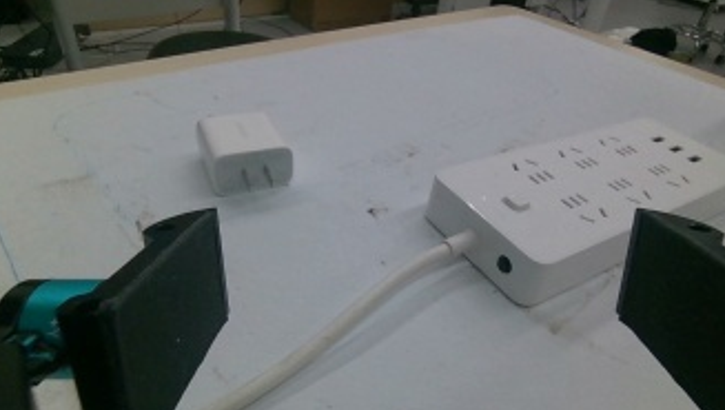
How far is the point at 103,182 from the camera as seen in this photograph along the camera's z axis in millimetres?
284

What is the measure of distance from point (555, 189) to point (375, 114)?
168 millimetres

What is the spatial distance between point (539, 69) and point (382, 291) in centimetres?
39.2

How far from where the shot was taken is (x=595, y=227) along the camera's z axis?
0.244m

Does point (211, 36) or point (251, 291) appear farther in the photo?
point (211, 36)

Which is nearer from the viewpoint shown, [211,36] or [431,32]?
[431,32]

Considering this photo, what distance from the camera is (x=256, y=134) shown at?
28.9cm

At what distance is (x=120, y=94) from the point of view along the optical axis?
1.240 ft

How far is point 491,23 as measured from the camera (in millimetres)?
645

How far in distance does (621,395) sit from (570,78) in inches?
15.37

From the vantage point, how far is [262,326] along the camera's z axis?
210 mm

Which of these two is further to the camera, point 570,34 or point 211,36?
point 211,36

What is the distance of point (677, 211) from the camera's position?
0.271 m

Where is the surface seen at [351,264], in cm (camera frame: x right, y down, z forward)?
(-0.6, 3.1, 24.7)

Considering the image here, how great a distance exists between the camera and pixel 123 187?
28.2 cm

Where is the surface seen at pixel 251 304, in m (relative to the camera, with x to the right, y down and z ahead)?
(-0.050, 0.046, 0.220)

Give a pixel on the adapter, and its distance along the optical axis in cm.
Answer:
[244, 156], 27.4 cm

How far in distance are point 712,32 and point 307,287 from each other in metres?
3.665
